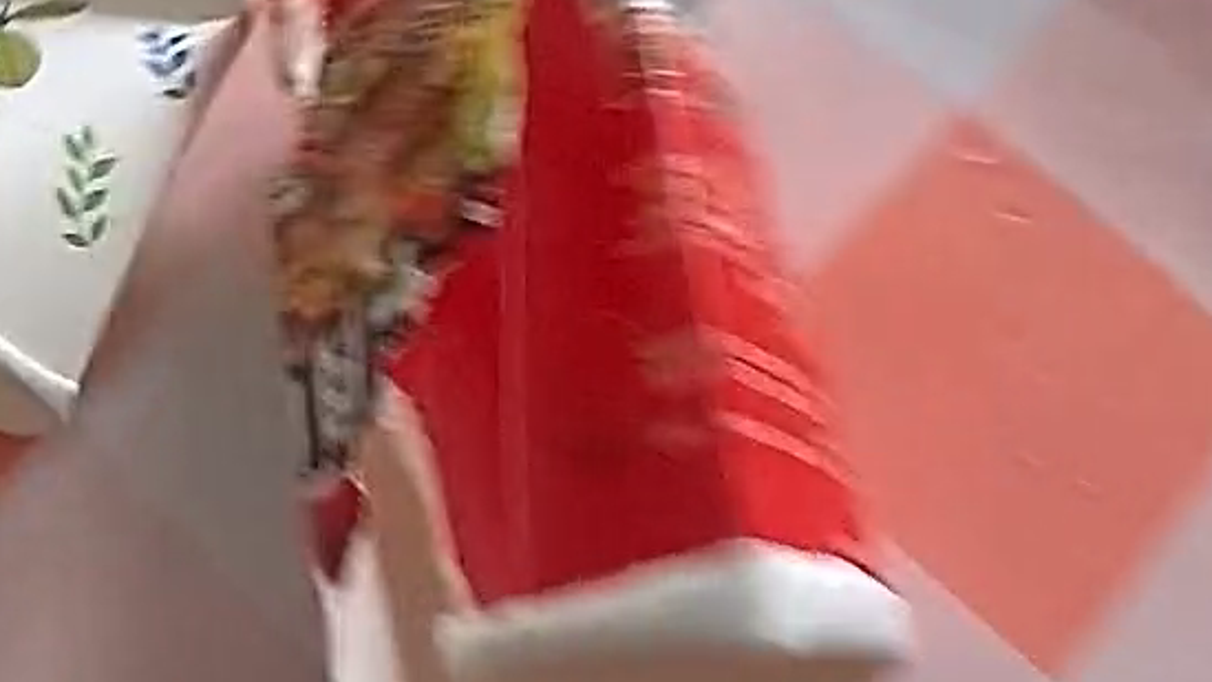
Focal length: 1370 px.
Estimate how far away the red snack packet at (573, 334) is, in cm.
13.5
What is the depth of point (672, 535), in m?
0.119
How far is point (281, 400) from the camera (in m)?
0.164
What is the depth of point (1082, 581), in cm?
15.9
